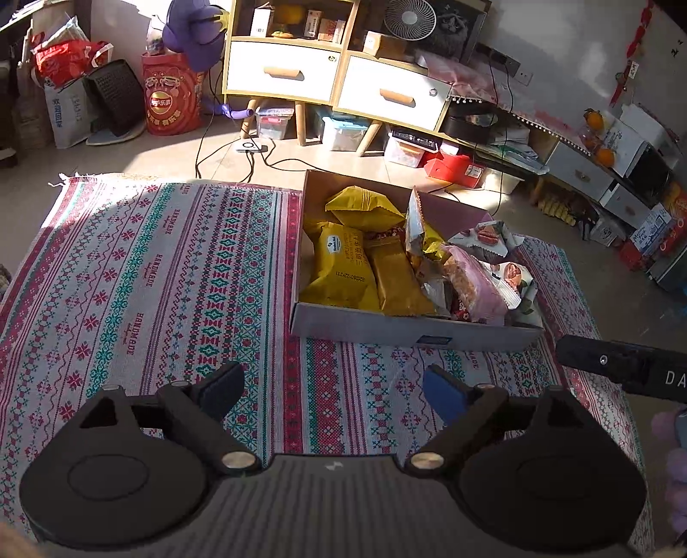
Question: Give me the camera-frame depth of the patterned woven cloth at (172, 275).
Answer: I'd say 0.275 meters.

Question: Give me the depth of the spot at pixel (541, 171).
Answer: I'd say 1.028 meters.

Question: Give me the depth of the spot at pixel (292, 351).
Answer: I'd say 0.259 meters.

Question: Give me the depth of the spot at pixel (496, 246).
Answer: I'd say 0.309 meters.

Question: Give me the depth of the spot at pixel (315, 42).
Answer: I'd say 0.797 meters.

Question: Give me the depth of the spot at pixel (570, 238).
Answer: I'd say 1.254 meters.

